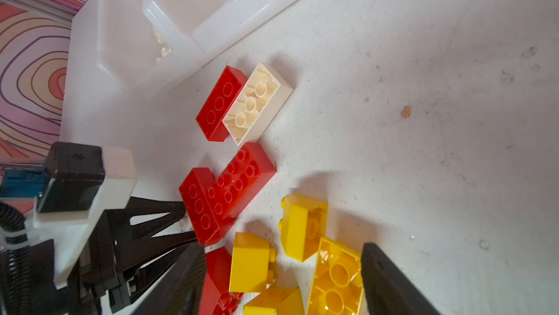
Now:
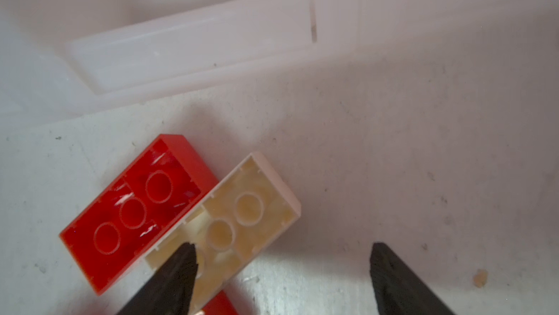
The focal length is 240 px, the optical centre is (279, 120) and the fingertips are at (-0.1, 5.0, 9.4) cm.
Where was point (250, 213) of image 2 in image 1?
[261, 91]
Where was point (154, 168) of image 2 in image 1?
[225, 81]
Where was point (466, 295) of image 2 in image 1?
[397, 125]
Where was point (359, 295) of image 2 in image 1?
[329, 137]
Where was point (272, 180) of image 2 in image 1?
[269, 72]
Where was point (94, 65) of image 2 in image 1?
[200, 38]
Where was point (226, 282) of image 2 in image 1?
[259, 137]
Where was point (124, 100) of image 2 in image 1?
[212, 52]
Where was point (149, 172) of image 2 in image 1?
[223, 84]
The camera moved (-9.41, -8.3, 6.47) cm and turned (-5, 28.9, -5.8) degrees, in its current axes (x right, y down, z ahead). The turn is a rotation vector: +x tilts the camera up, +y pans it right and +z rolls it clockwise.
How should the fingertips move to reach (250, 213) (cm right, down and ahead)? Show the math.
In image 1: (261, 91)
Lens distortion: small
With the camera's turn undone = (261, 91) rotated by (5, -28.9, 5.8) degrees = (126, 52)
Parallax in y = 52 − 213 = -161 px
Pixels from centre = 52 − 120 = -68 px
Depth = (focal length × move down − pixels from centre × move ahead) / parallax = (240 × (-8.3) − (-68) × 6.47) / (-161) = (-1992 − (-439.96)) / (-161) = -1552.04 / (-161) = 9.6 cm
Right of the camera ≈ -1.2 cm
Down from the camera ≈ 3.5 cm
Offset = (right, down, depth) − fingertips = (-1.2, 3.5, 9.6) − (-0.1, 5.0, 9.4) = (-1.1, -1.5, 0.2) cm
Between the fingers? maybe
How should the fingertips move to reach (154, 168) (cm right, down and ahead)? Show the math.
In image 1: (225, 81)
Lens distortion: small
With the camera's turn undone = (225, 81) rotated by (5, -28.9, 5.8) degrees = (71, 29)
Parallax in y = 29 − 168 = -139 px
Pixels from centre = 29 − 120 = -91 px
Depth = (focal length × move down − pixels from centre × move ahead) / parallax = (240 × (-8.3) − (-91) × 6.47) / (-139) = (-1992 − (-588.77)) / (-139) = -1403.23 / (-139) = 10.1 cm
Right of the camera = (x − centre x) × depth / focal length = (154 − 279) × 10.1 / 240 = -5.3 cm
Down from the camera = (y − centre y) × depth / focal length = (168 − 120) × 10.1 / 240 = 2.0 cm
Offset = (right, down, depth) − fingertips = (-5.3, 2.0, 10.1) − (-0.1, 5.0, 9.4) = (-5.2, -3.0, 0.7) cm
Between the fingers? no
